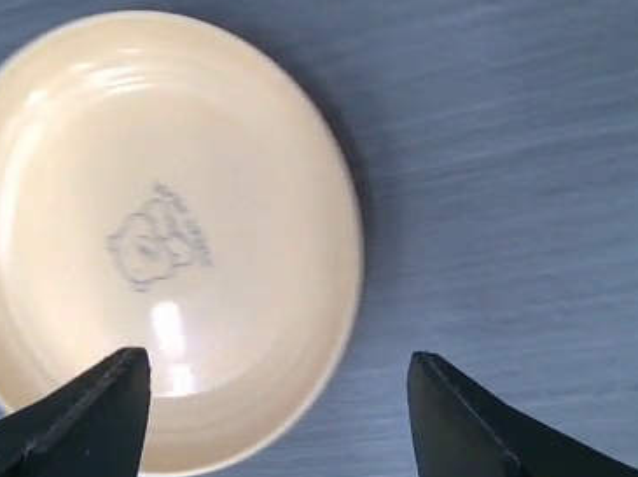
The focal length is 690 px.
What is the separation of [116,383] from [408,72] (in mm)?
203

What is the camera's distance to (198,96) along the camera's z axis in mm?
288

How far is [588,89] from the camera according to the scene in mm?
269

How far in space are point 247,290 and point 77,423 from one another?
7.88 inches

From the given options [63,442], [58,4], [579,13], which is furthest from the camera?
[58,4]

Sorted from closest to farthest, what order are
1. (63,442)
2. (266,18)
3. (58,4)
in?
(63,442) → (266,18) → (58,4)

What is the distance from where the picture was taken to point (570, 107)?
0.270 m

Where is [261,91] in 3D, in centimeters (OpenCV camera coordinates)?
(-2.3, -5.8, 27.4)

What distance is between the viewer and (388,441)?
0.295 m

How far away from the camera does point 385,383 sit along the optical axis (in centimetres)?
29.4

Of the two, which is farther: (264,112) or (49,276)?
(49,276)

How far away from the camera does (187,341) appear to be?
30.5 cm

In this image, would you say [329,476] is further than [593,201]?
Yes

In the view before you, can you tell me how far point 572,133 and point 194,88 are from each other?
15.2cm

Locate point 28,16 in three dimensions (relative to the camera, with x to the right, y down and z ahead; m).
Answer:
(-0.136, -0.104, 0.320)

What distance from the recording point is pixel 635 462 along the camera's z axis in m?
0.273

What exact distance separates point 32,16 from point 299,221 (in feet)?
0.534

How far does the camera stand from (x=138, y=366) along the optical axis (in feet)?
0.444

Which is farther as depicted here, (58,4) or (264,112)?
(58,4)

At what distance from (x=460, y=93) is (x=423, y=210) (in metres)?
0.049

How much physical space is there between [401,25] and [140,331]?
0.571ft

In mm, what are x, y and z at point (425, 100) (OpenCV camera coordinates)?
(43, -55, 282)

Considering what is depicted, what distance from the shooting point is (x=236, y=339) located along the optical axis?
30.0 cm
